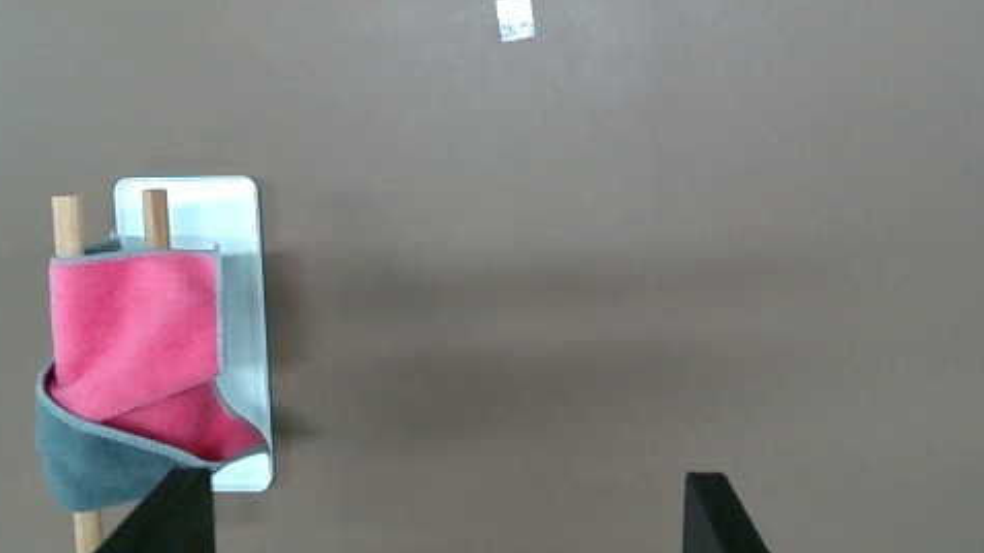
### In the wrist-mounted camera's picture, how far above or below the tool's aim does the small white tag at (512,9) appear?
150 millimeters up.

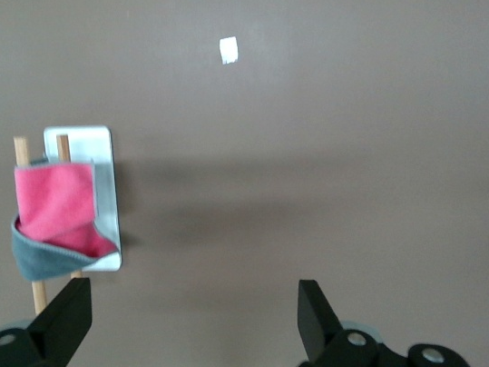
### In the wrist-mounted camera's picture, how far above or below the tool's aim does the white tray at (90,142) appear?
45 millimeters up.

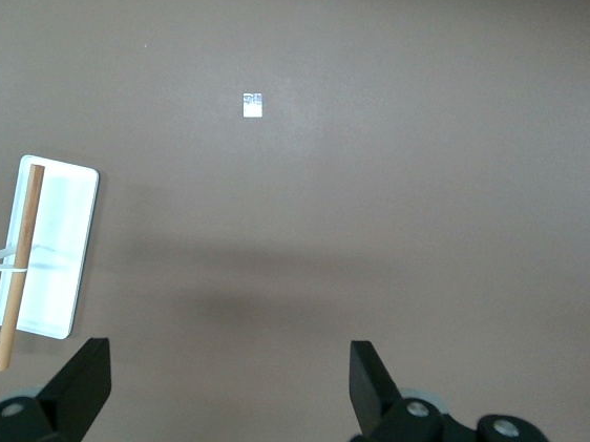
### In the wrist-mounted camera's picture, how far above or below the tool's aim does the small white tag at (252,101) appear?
152 millimeters up.

